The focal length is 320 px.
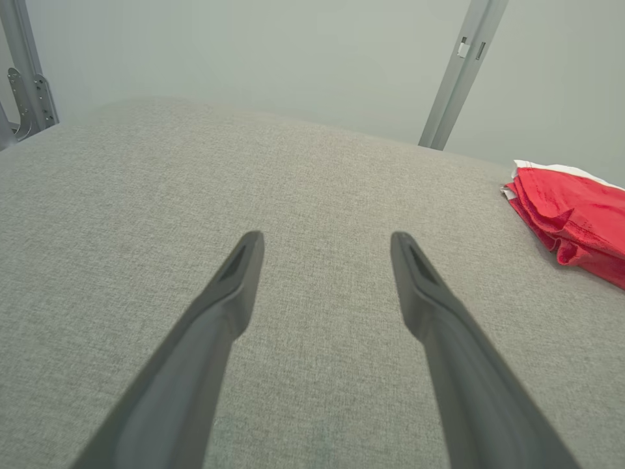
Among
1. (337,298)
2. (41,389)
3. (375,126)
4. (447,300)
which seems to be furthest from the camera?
(375,126)

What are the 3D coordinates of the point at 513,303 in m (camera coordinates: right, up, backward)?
(0.144, -0.050, -0.228)

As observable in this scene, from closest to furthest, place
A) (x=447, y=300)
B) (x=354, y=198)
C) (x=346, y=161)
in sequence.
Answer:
(x=447, y=300)
(x=354, y=198)
(x=346, y=161)

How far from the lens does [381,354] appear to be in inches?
7.33

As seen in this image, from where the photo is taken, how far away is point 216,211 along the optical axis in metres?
0.251

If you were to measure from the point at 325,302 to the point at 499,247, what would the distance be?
17.0cm

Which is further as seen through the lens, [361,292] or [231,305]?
[361,292]

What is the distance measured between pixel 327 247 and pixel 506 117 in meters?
0.704

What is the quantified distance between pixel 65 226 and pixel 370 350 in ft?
0.710

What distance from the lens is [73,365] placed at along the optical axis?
15.7 centimetres

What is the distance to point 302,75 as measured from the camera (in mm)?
683

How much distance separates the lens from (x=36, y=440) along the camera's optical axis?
0.439 ft

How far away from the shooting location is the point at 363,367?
0.590 ft

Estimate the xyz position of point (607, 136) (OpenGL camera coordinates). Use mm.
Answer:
(701, 233, -728)

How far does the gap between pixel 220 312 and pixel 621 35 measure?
0.914m

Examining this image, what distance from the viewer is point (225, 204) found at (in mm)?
259

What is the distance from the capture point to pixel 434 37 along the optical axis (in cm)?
61.9

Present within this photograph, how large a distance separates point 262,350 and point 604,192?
349 millimetres

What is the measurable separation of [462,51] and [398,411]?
71.0cm

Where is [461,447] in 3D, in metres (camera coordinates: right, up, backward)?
(0.029, -0.042, -0.062)

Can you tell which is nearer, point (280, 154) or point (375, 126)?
point (280, 154)

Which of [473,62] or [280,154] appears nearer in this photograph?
[280,154]

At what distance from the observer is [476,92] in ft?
2.250
